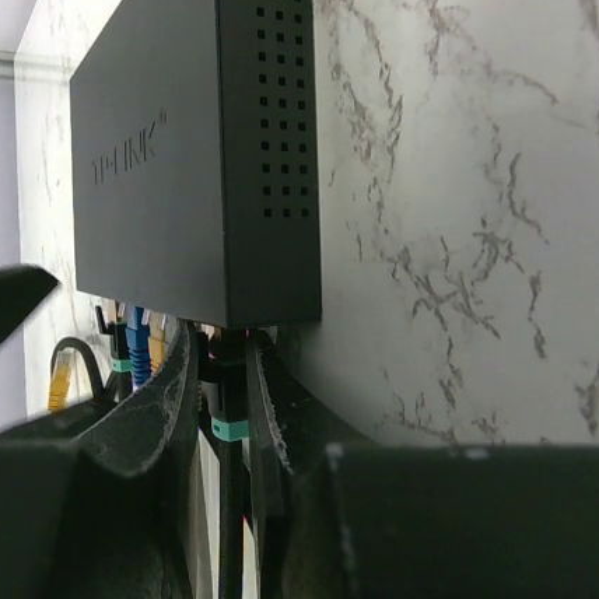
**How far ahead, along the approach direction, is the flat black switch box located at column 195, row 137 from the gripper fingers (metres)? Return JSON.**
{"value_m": 0.025}

